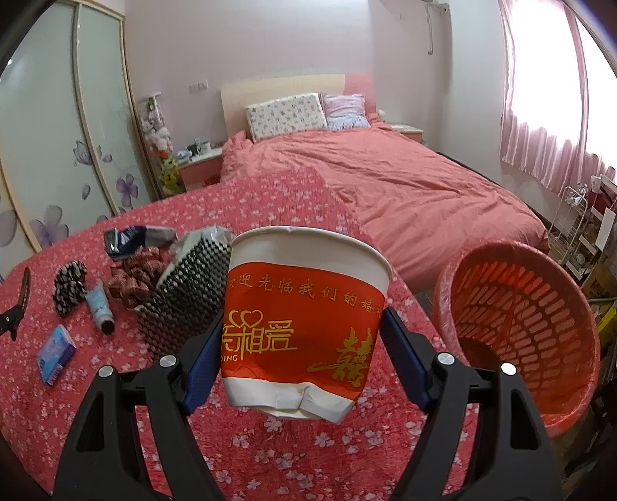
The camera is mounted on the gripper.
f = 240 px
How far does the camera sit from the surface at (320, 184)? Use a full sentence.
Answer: In this image, the depth of the surface at (320, 184) is roughly 0.408 metres.
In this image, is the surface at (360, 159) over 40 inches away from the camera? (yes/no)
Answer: yes
